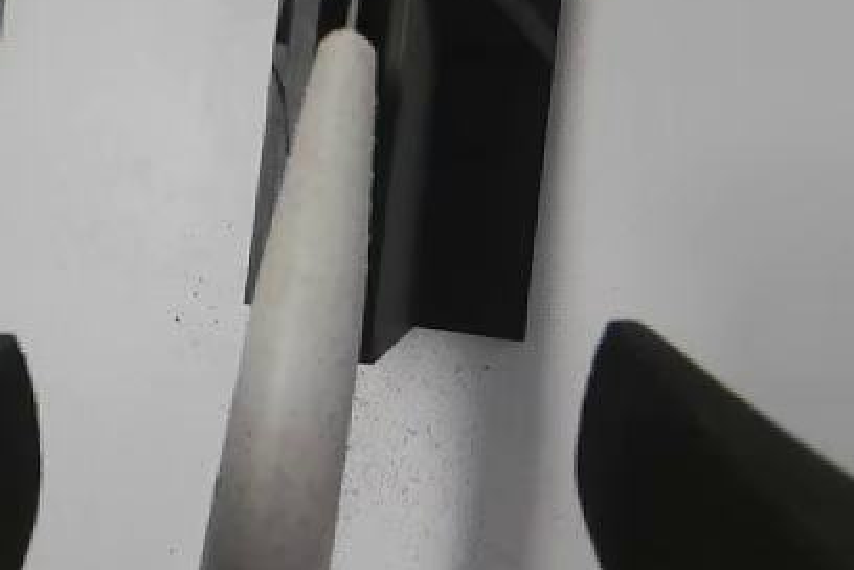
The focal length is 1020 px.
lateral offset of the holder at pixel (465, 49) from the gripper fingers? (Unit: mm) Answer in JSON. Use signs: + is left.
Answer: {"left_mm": -44}
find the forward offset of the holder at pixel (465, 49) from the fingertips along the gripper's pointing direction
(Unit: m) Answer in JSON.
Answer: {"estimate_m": 0.16}
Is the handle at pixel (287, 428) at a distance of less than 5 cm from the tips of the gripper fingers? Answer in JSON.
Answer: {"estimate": true}
